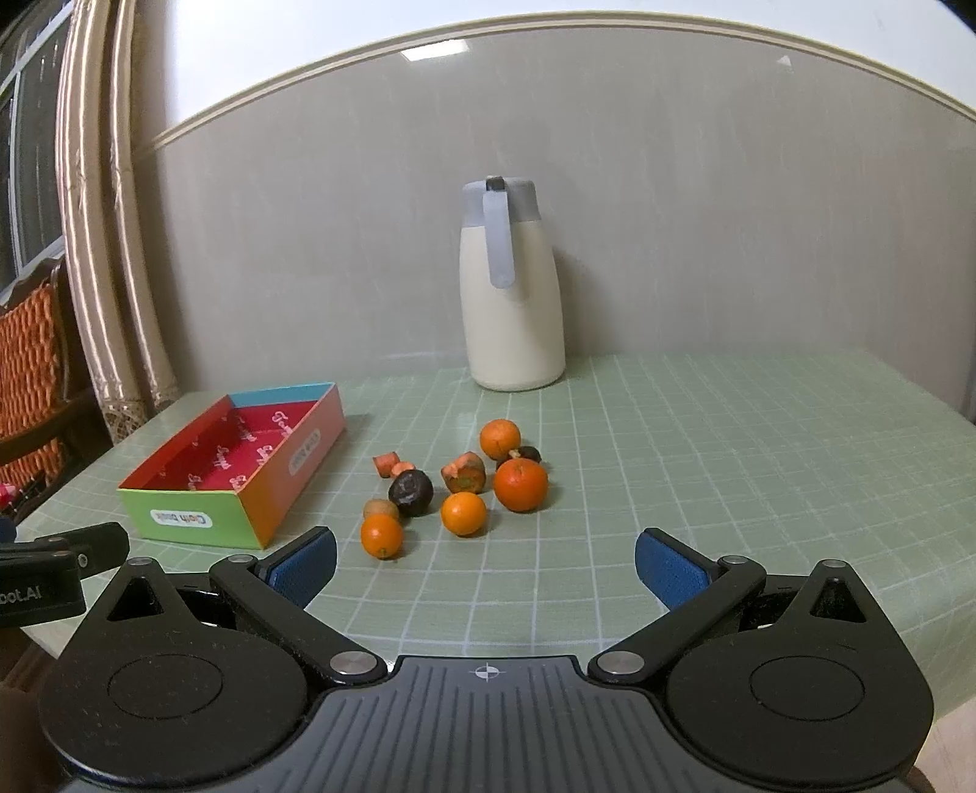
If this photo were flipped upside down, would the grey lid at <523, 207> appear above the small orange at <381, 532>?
no
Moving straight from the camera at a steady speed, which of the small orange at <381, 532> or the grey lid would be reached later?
the grey lid
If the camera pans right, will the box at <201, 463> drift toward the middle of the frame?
no
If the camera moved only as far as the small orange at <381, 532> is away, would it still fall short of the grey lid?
yes
